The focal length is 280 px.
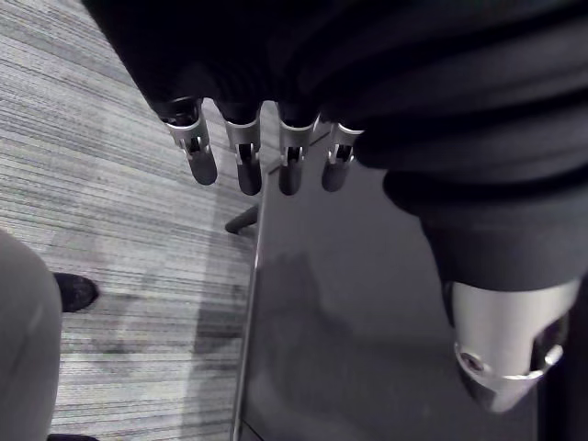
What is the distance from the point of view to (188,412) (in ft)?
1.889

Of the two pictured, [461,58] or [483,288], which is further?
[483,288]

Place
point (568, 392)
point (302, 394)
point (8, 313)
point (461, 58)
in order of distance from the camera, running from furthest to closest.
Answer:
point (302, 394)
point (8, 313)
point (568, 392)
point (461, 58)

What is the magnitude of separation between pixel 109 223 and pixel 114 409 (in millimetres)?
344

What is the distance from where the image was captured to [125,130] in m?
0.571

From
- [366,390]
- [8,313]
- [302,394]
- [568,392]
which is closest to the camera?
[568,392]

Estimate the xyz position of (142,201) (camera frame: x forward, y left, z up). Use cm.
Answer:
(57.4, 33.0, 6.0)

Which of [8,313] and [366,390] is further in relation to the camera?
[366,390]

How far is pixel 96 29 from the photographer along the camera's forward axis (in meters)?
0.562

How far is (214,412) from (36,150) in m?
0.623

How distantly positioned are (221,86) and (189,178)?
61.7 centimetres

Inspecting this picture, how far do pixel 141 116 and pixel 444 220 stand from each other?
0.696 meters

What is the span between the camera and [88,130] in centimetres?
53.6

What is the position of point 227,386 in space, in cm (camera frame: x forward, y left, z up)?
(62.8, 16.9, -35.3)

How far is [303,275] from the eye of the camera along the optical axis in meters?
0.304

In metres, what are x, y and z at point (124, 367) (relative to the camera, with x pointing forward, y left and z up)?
(0.522, 0.335, -0.259)

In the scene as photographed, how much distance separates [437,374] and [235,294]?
0.557 m

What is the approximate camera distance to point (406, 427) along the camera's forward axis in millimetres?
175

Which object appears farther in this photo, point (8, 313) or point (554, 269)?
point (8, 313)

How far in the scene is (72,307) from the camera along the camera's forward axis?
47.2 cm

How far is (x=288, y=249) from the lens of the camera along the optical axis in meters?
0.342

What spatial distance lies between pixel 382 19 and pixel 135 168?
651mm

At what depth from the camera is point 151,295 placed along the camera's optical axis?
562mm
